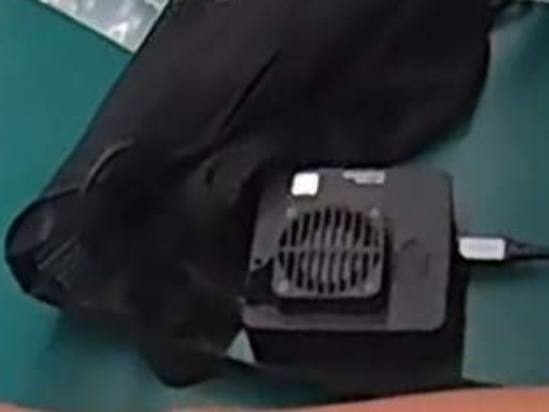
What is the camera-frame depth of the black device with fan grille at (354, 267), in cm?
49.9
